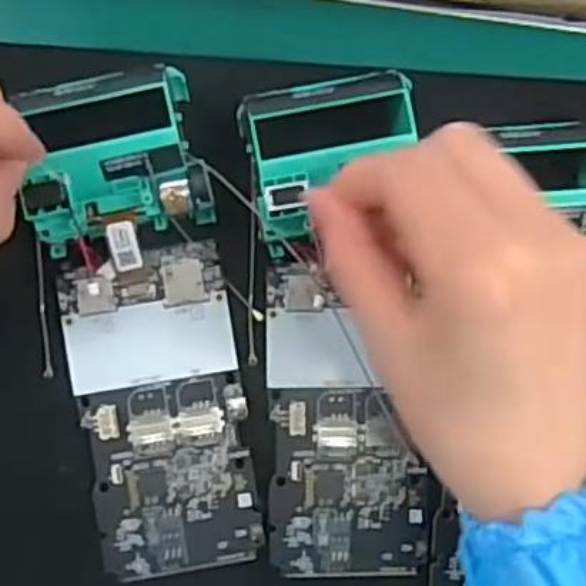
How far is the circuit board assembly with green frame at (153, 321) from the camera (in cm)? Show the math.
Edges: (91, 77), (198, 569)
Physical size ≈ 20.0 cm
Size in the image = √((198 − 91)² + (569 − 77)²) = 504 px
Focal length ≈ 800 px
Depth = focal length × physical size ÷ size in the image = 800 × 20.0 ÷ 504 = 31.7 cm
